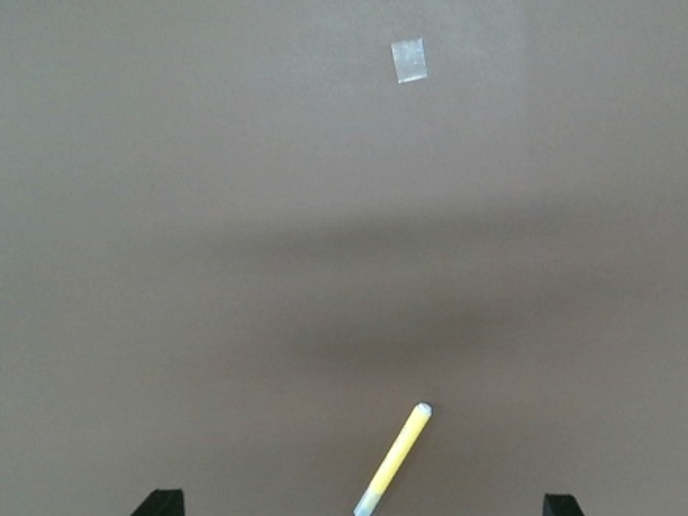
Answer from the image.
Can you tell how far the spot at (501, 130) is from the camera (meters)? 0.481 m.
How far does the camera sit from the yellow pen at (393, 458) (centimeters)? 55.0 cm.
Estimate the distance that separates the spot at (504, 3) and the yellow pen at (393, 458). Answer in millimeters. 398 mm.
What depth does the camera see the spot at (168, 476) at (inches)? 23.2 in.
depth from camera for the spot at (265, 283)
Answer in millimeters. 533 mm.
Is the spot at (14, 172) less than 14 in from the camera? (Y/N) N.
